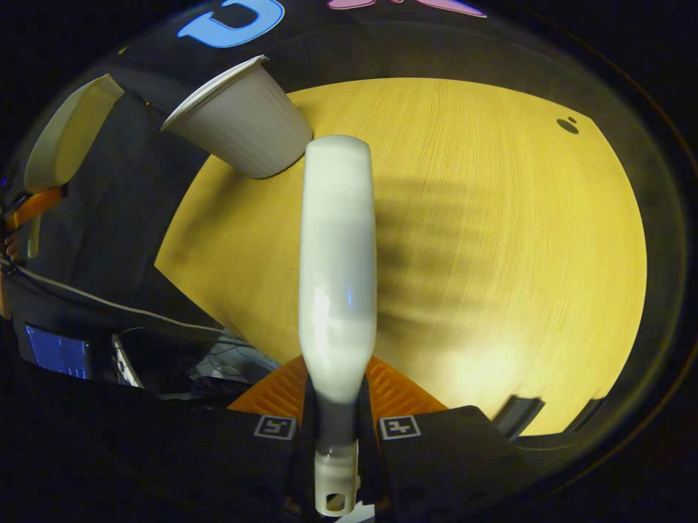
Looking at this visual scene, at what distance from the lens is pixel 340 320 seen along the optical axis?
89mm

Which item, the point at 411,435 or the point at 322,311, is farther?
the point at 322,311

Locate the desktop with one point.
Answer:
(481, 240)

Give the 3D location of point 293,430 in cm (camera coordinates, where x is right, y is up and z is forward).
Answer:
(-1.7, -6.5, 5.7)

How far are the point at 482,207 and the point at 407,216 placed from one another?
0.099 metres

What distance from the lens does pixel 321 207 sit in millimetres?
94

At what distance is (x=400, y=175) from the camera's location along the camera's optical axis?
0.951 feet

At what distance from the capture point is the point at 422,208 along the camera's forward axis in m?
0.272

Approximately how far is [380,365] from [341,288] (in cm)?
6.5

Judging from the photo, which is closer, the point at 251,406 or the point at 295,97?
the point at 251,406

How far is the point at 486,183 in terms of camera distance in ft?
0.821

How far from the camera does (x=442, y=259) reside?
25.3 cm

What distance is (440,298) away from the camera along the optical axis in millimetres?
244

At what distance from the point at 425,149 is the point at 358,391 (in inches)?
13.20

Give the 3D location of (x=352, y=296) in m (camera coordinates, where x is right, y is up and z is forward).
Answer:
(0.002, -0.016, 0.091)

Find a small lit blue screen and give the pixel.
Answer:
(56, 351)

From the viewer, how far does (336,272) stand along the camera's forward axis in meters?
0.091

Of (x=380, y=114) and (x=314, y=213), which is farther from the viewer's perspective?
(x=380, y=114)

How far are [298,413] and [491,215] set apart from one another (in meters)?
0.292
